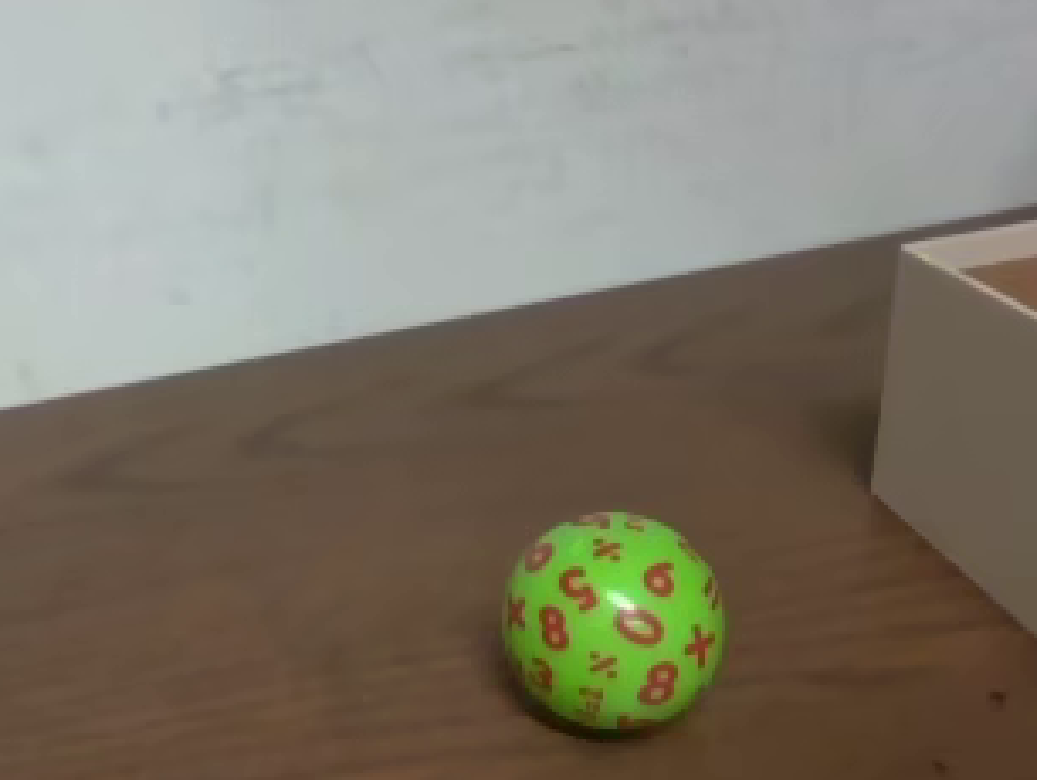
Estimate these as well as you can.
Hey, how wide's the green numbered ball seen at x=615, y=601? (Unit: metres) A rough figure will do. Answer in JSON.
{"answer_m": 0.06}
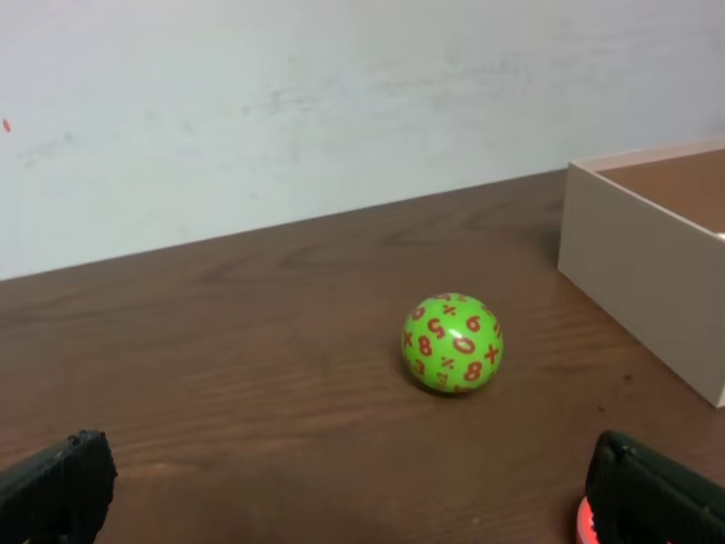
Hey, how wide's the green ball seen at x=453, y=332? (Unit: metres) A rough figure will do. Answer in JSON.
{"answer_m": 0.06}
